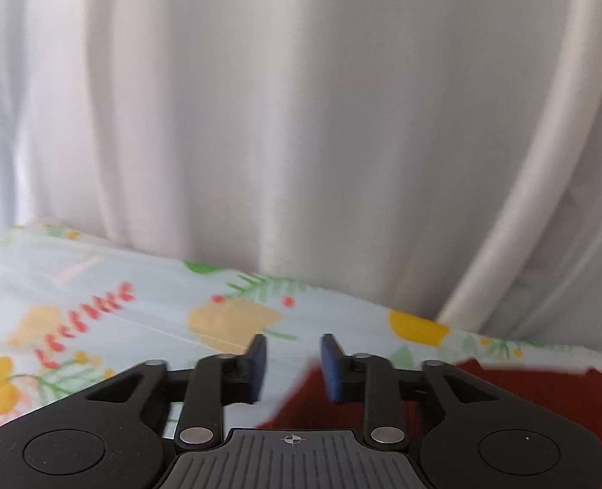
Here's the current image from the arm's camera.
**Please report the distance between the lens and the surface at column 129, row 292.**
26.6 cm.

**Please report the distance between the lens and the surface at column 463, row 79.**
18.9 cm.

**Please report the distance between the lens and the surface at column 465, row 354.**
24.6 cm.

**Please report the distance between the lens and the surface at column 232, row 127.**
25.6 cm.

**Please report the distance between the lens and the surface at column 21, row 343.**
19.7 cm.

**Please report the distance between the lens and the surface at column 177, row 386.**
8.5 cm.

